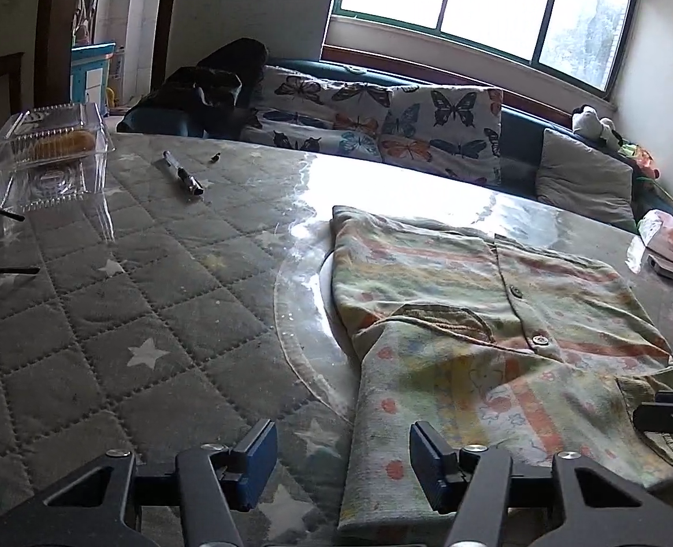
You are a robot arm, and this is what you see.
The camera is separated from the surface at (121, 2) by 321.9cm.
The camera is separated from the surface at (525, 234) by 49.9cm.
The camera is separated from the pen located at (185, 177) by 43.4cm.
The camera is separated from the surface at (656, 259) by 56.5cm.
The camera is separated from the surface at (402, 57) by 245.9cm.
